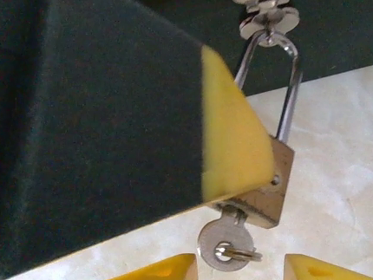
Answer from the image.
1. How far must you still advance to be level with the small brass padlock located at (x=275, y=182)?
It's 2 centimeters.
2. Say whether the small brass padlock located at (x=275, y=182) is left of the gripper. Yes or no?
No
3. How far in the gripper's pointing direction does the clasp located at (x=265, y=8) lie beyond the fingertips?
6 centimeters in the pointing direction.
